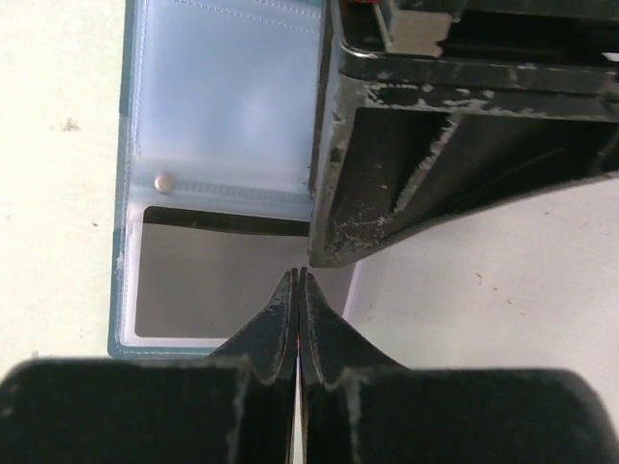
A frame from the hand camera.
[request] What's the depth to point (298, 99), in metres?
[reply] 0.148 metres.
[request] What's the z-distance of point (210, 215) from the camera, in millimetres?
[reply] 152 millimetres.
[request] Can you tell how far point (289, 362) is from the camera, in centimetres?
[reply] 7.4 centimetres.
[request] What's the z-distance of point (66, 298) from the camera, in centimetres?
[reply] 16.2 centimetres.
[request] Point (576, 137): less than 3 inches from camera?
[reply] No.
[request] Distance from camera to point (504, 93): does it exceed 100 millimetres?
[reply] No.
